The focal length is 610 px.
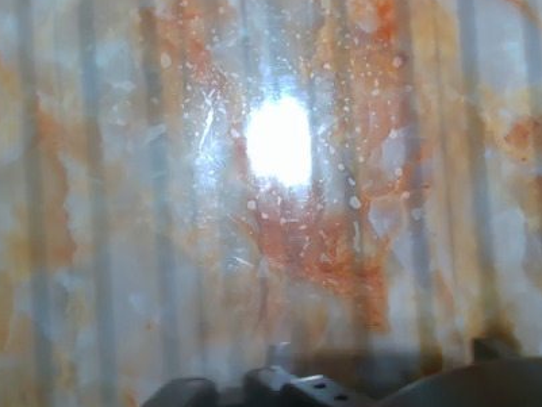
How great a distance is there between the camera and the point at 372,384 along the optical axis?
42.9 centimetres

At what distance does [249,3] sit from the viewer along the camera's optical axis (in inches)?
17.49

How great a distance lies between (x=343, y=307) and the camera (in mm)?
432

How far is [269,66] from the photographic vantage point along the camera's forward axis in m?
0.442

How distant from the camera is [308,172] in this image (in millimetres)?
437

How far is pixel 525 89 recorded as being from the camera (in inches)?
17.09

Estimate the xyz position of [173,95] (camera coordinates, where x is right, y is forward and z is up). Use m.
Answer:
(-0.070, 0.443, 0.078)

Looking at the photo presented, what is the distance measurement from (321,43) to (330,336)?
209 millimetres

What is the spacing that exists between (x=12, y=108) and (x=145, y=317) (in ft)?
0.585

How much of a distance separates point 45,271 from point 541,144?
0.364 m

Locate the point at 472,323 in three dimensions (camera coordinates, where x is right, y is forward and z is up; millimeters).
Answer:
(142, 428, -85)

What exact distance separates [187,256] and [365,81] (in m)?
0.179

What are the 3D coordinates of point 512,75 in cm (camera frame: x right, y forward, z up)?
(17.2, 43.5, 9.1)

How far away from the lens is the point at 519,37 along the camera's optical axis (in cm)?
43.6

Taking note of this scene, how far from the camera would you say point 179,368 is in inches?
17.04

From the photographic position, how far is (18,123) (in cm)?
44.6

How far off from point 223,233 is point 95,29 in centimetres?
17.5

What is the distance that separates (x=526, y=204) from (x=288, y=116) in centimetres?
17.9
